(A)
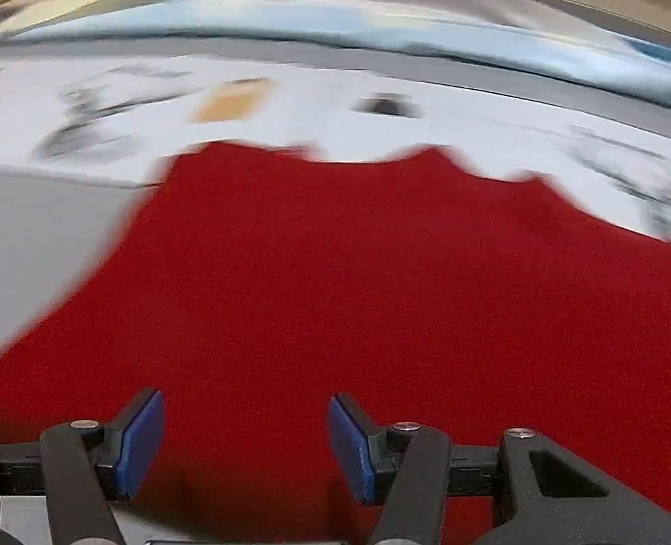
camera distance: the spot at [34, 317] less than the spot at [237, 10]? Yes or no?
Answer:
yes
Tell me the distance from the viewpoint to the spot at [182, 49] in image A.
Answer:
Roughly 655 millimetres.
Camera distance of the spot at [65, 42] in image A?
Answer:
The spot at [65, 42] in image A sits about 701 millimetres away.
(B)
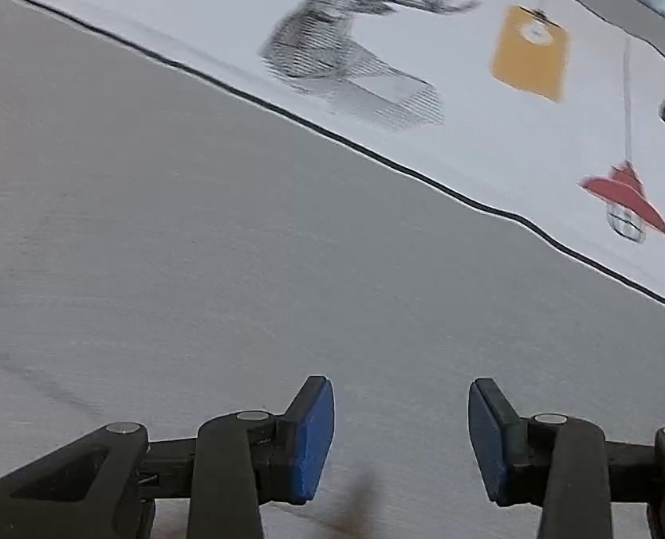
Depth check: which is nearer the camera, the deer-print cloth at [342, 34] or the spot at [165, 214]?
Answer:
Pretty sure it's the spot at [165, 214].
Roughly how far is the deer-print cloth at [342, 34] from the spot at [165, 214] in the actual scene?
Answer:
183 millimetres or so.
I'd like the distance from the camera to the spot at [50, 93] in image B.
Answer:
The camera is 294 millimetres from the spot at [50, 93] in image B.
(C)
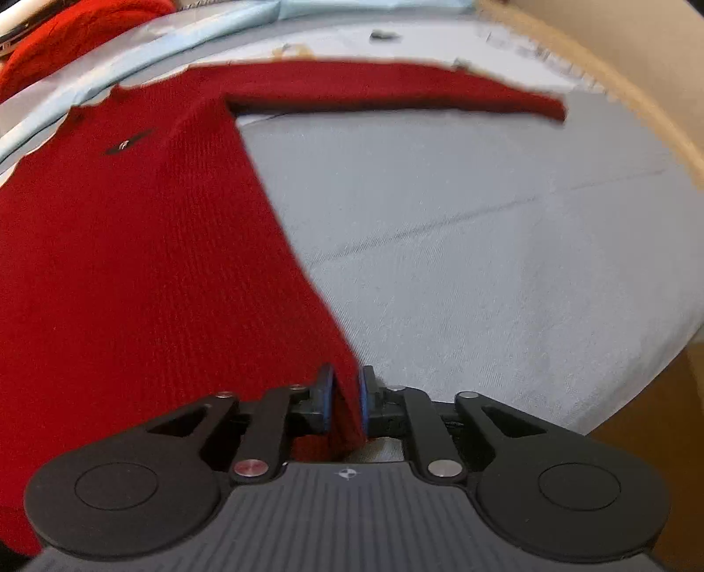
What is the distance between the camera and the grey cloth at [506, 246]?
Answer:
The grey cloth at [506, 246] sits about 228 millimetres away.
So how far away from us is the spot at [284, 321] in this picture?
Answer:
Roughly 189 millimetres from the viewpoint.
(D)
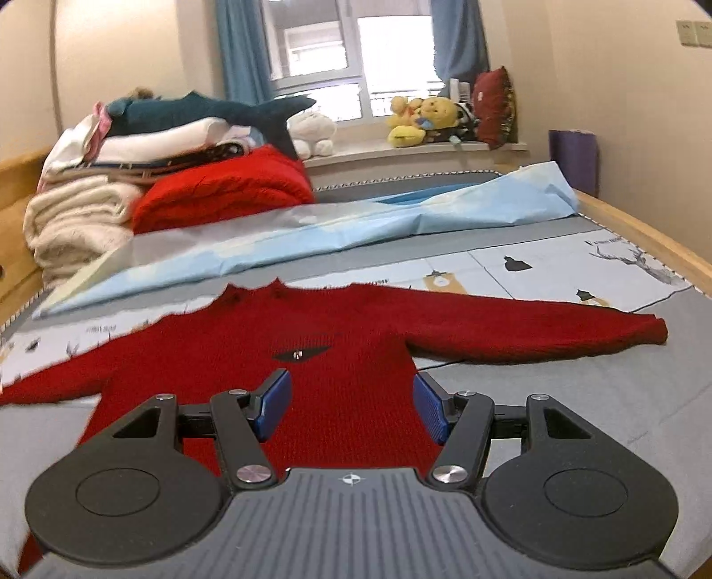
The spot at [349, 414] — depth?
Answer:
The spot at [349, 414] sits about 335 millimetres away.
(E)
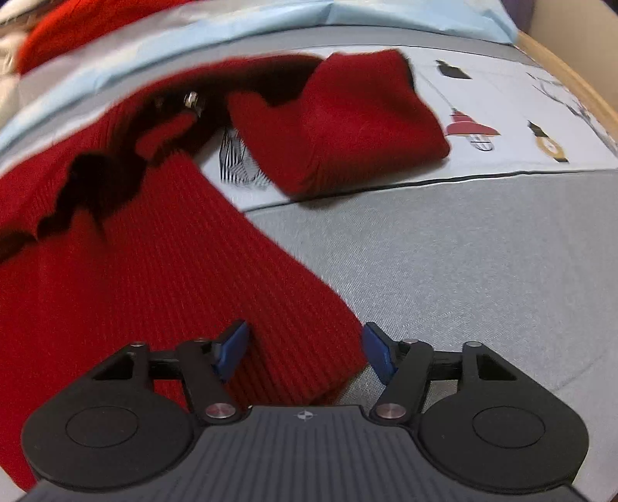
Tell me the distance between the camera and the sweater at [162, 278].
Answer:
The depth is 166 millimetres.
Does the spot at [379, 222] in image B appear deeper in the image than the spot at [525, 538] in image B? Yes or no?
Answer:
yes
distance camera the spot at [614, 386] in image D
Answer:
296 millimetres.
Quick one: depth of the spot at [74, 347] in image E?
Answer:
136 millimetres.
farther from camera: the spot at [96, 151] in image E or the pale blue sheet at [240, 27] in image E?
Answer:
It's the pale blue sheet at [240, 27] in image E.
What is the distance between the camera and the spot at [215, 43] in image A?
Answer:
Its depth is about 674 millimetres.
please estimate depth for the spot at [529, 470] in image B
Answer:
95 millimetres.
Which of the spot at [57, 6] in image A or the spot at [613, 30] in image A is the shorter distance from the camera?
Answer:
The spot at [57, 6] in image A is in front.
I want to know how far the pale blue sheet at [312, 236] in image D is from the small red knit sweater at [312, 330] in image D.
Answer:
Looks like 398 millimetres.
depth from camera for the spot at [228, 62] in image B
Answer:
Close to 337 millimetres.
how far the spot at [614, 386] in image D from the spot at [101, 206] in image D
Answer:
My estimate is 1321 millimetres.
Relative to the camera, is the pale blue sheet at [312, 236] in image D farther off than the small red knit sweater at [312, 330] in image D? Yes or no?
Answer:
yes
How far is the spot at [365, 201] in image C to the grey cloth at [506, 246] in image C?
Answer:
Approximately 116 millimetres.
